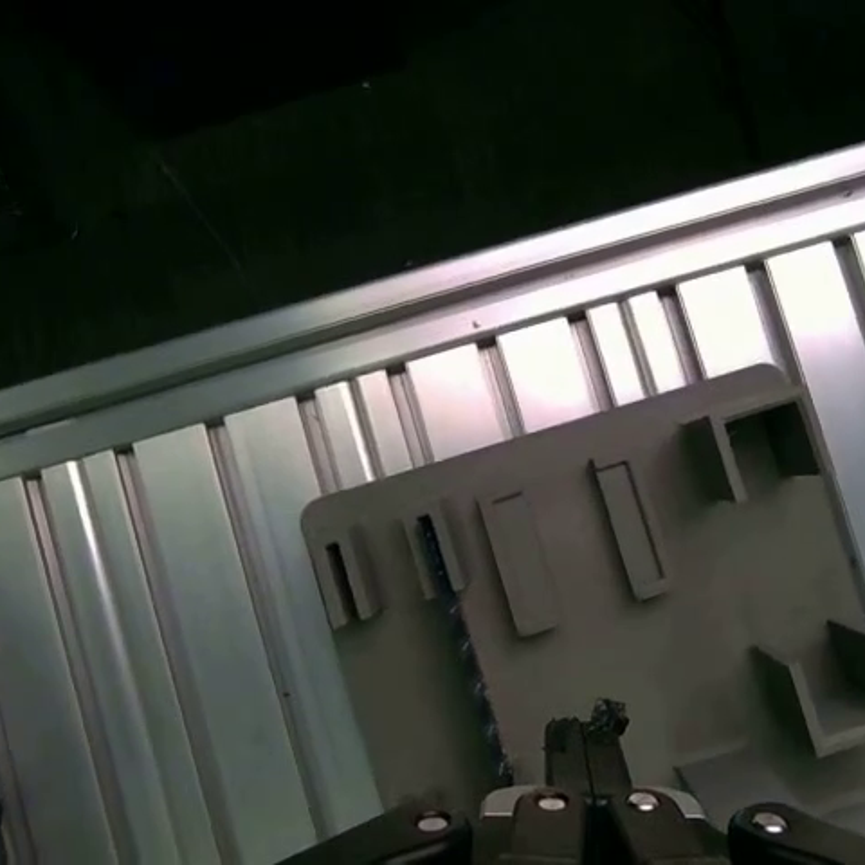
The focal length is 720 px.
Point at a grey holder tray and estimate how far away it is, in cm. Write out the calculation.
Pixel: (642, 554)
Edge pixels: (370, 754), (862, 606)
Size in the image = √((862 − 370)² + (754 − 606)²) = 514 px
Actual size ≈ 20.8 cm
Depth = focal length × actual size ÷ size in the image = 720 × 20.8 ÷ 514 = 29.1 cm
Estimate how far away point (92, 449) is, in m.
0.29
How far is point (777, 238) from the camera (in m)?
0.30
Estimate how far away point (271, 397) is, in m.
0.30
